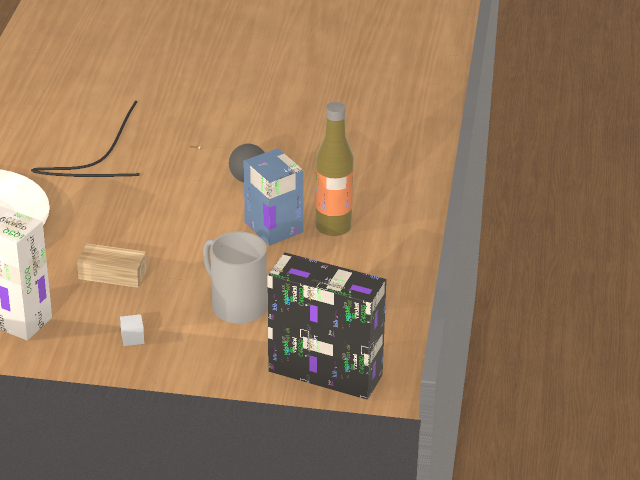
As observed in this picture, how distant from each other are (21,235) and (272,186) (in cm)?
43.4

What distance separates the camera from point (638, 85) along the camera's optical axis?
5022 mm

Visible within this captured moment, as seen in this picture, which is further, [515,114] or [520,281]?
[515,114]

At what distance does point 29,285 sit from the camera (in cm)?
271.9

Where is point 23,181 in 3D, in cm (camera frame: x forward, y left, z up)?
(306.1, 49.8, 9.8)

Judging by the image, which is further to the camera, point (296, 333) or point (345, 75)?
point (345, 75)

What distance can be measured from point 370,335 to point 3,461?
0.584 m

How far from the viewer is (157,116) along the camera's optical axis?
10.710ft

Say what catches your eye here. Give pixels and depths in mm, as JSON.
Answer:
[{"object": "cube", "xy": [132, 330], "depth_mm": 2741}, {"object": "block", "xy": [112, 265], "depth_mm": 2856}]

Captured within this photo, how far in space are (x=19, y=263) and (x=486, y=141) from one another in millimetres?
1489

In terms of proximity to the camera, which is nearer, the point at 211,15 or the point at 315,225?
the point at 315,225

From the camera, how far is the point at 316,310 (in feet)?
8.543

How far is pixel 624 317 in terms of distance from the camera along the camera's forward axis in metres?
4.214

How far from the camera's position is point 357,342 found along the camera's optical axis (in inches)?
102.66

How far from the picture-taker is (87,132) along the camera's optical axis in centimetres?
322.1

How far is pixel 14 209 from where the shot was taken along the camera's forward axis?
302.7 centimetres

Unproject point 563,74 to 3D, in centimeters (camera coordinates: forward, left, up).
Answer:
(506.4, -67.6, 46.0)

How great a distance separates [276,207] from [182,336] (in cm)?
28.5
